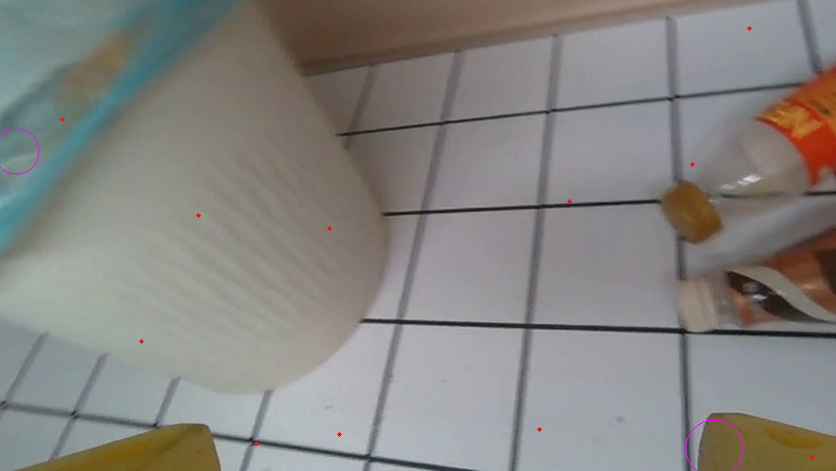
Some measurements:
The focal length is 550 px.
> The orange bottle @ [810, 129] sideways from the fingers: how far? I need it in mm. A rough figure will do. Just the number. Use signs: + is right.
+215
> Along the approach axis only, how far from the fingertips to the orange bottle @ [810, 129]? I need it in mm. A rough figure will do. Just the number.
252
